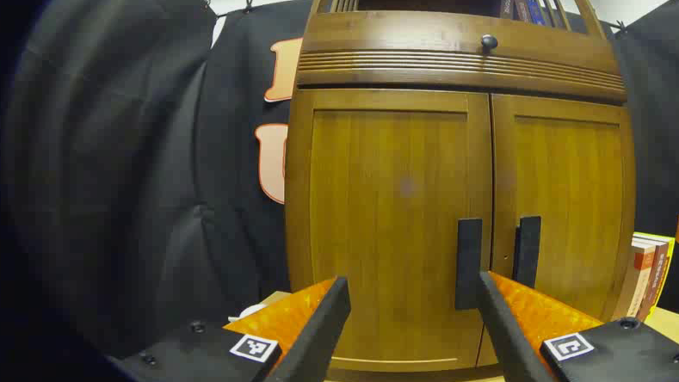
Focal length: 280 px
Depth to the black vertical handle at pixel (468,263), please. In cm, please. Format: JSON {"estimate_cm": 30}
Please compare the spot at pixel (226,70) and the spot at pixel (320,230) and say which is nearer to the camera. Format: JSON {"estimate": "spot at pixel (320,230)"}
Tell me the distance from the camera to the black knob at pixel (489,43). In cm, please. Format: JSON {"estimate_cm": 30}
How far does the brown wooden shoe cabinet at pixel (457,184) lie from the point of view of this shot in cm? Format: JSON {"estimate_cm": 34}
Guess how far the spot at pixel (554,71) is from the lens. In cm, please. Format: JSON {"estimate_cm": 29}
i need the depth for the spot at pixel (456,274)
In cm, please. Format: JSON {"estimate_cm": 31}
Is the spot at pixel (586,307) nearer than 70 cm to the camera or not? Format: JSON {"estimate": true}
